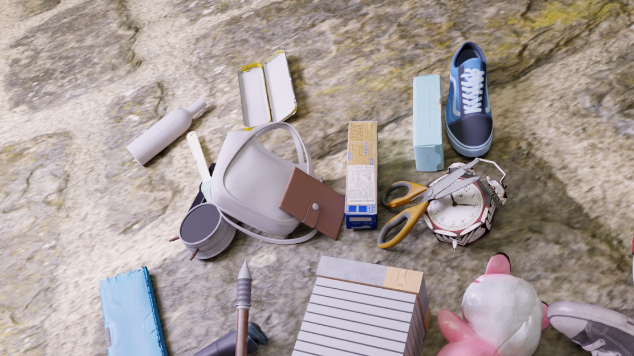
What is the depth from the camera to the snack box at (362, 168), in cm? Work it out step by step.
Edge pixels: (361, 120), (360, 229)
Real span across the line of sight: about 19.5 cm
Apparent span = sqrt((361 - 360)^2 + (229 - 120)^2) = 109 px
Focal length: about 520 px
Distance = focal length * real span / apparent span = 520 * 19.5 / 109 = 93.0 cm
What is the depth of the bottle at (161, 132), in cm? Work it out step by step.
Edge pixels: (133, 157), (204, 99)
Real span across the line of sight: about 20.1 cm
Apparent span = sqrt((204 - 133)^2 + (157 - 99)^2) = 92 px
Distance = focal length * real span / apparent span = 520 * 20.1 / 92 = 113.6 cm
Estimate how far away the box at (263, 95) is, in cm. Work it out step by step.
Edge pixels: (270, 57), (285, 121)
Real span across the line of sight: about 14.4 cm
Apparent span = sqrt((285 - 270)^2 + (121 - 57)^2) = 66 px
Distance = focal length * real span / apparent span = 520 * 14.4 / 66 = 113.5 cm
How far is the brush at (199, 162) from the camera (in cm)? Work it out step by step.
Edge pixels: (191, 131), (210, 201)
Real span across the line of sight: about 14.8 cm
Apparent span = sqrt((210 - 191)^2 + (201 - 131)^2) = 73 px
Distance = focal length * real span / apparent span = 520 * 14.8 / 73 = 105.4 cm
